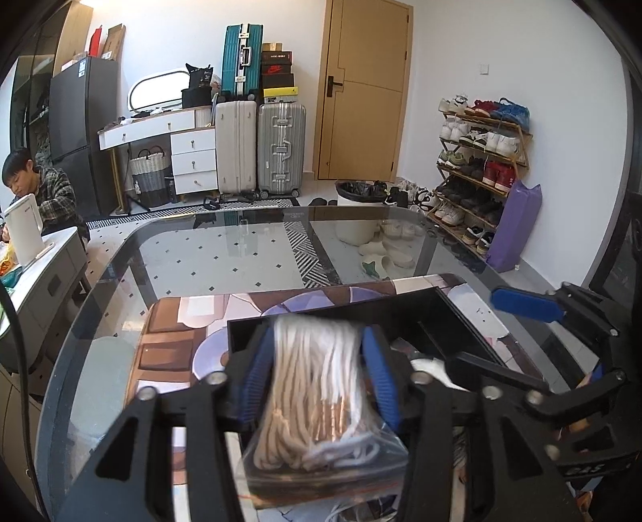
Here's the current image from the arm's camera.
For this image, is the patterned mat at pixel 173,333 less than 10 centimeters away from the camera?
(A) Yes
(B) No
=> (B) No
